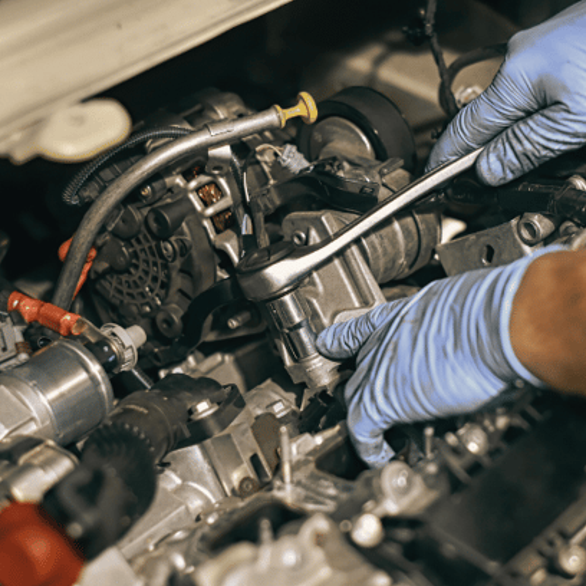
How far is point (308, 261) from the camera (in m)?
0.748
